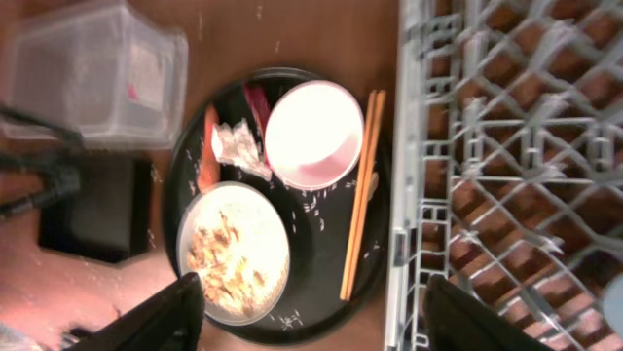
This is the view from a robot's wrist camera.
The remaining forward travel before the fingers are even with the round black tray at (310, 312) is 21.3 centimetres.
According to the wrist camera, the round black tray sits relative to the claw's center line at 24.7 centimetres down.
